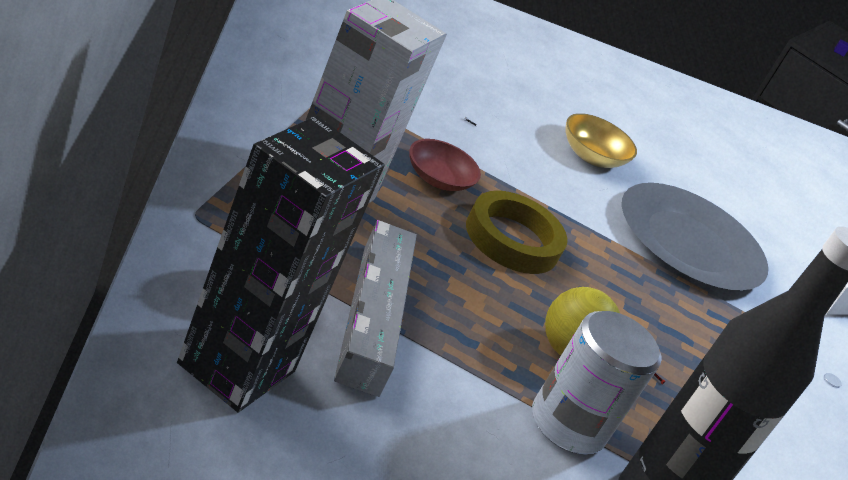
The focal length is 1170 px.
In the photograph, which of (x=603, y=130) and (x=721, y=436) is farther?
(x=603, y=130)

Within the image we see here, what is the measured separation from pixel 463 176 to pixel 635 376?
40.1 centimetres

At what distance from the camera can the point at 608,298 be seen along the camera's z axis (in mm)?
1097

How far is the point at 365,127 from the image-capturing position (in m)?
1.096

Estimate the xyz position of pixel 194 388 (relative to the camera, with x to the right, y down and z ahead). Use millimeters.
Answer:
(-179, 116, 917)

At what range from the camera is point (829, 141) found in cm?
178.7

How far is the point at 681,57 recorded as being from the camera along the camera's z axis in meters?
4.010

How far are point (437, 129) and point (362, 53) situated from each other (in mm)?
316

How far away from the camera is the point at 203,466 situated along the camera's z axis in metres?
0.861

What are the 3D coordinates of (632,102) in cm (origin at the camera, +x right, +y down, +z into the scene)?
(29.0, -19.1, 163.1)

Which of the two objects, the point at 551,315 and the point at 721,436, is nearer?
the point at 721,436

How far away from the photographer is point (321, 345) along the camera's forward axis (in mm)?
1010

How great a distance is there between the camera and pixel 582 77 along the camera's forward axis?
163.4 cm

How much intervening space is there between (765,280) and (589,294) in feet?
1.263

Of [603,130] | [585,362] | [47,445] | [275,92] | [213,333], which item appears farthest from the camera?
[603,130]

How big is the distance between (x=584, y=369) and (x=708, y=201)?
1.790 ft

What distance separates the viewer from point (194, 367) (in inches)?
36.26

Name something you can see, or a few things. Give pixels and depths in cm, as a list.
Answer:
- can (596, 382): 97.2 cm
